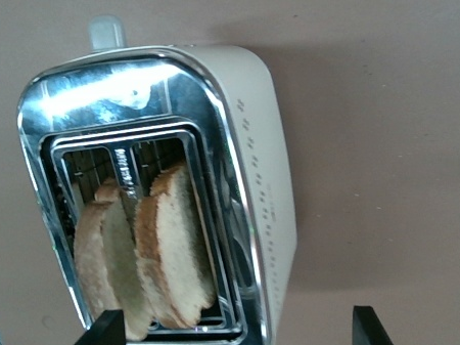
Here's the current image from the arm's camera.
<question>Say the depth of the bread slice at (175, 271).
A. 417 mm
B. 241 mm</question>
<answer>B</answer>
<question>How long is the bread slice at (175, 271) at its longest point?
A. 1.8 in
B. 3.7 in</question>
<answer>B</answer>
